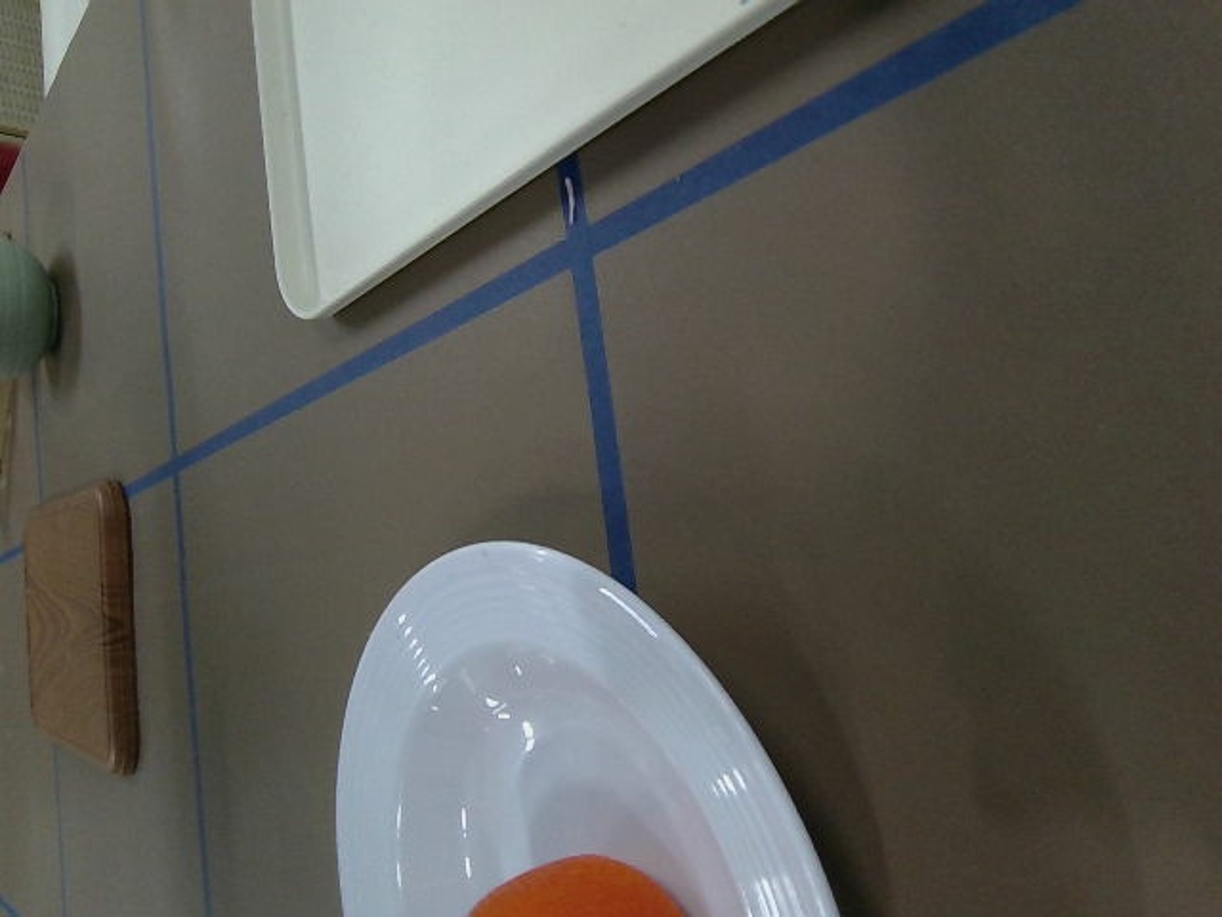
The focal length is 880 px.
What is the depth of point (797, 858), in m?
0.183
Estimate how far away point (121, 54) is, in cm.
63.5
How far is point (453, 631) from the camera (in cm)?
27.9
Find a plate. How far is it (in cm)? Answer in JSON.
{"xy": [531, 721], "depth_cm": 27.8}
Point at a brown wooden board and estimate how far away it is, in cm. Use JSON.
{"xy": [79, 535], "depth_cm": 69.3}
